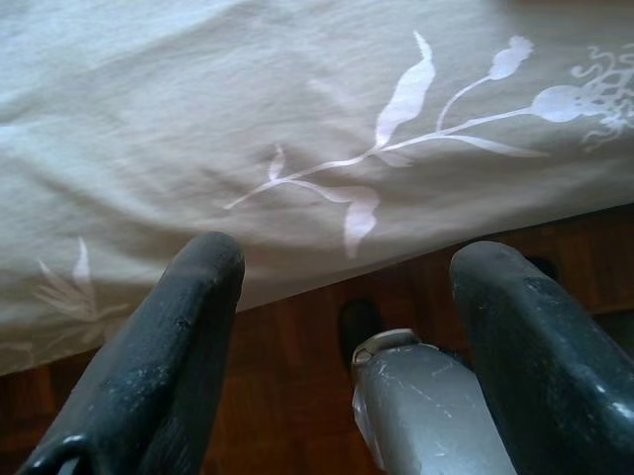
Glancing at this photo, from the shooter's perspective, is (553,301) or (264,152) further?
(264,152)

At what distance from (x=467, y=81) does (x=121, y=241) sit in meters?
0.211

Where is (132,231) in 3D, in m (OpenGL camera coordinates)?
(-0.106, 0.004, -0.225)

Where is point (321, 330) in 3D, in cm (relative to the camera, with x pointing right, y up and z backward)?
(0.4, -15.5, -66.4)

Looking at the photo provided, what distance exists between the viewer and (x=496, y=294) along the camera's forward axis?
79 mm

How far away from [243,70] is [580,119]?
0.183 m

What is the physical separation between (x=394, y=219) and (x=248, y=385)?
0.555m

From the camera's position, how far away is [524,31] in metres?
0.207

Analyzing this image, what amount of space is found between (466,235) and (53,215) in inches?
9.53

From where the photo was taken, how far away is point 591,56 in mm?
206

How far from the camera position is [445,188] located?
224 mm

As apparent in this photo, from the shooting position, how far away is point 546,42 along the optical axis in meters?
0.207

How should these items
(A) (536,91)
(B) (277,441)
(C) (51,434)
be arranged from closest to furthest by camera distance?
(C) (51,434)
(A) (536,91)
(B) (277,441)

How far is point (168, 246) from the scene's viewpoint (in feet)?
0.747

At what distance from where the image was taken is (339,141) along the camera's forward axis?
0.707 feet

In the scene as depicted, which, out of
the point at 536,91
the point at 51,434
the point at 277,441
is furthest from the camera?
the point at 277,441

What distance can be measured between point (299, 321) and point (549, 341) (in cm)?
62.1

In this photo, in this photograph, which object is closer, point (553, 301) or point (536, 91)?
point (553, 301)

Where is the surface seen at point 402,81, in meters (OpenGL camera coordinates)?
(0.045, 0.084, -0.212)

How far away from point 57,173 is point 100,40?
0.257 ft

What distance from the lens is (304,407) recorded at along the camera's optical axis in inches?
26.65

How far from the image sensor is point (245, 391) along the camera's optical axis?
0.689 m
